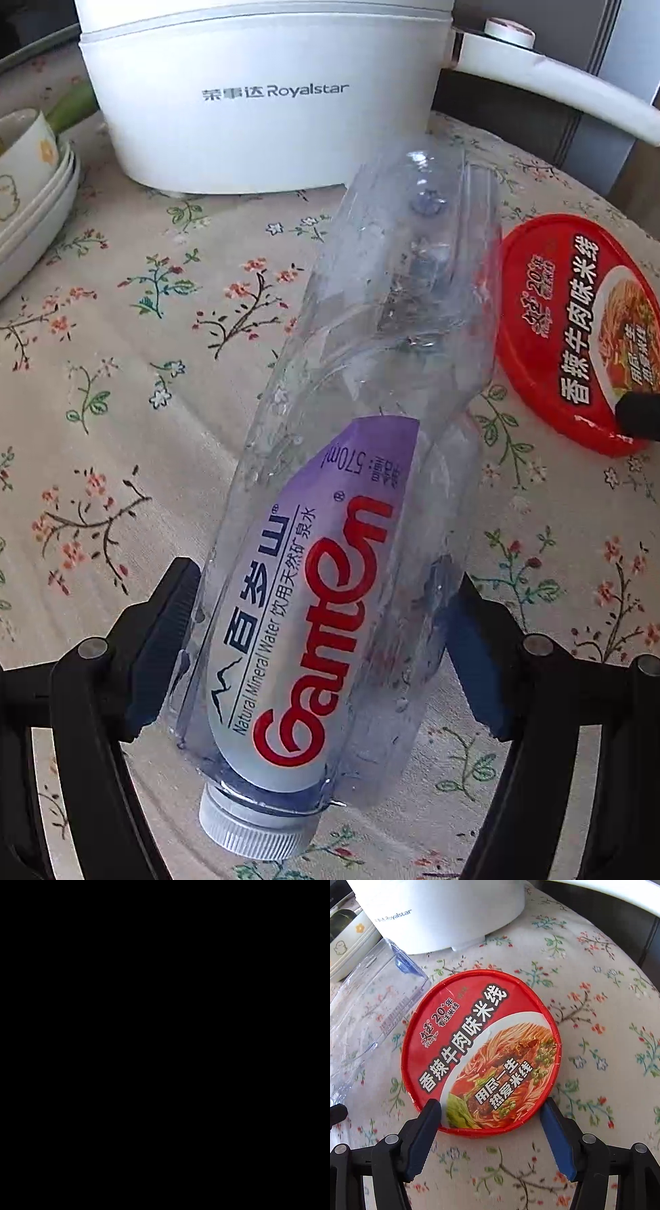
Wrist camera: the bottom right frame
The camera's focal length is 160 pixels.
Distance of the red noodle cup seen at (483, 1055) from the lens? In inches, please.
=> 4.4 in
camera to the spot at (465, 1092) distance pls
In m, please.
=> 0.108 m
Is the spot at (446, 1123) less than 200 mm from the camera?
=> yes
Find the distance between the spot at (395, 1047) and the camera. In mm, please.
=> 149 mm
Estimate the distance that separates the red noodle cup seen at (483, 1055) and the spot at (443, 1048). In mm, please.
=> 29 mm
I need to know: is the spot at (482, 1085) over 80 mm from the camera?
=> yes
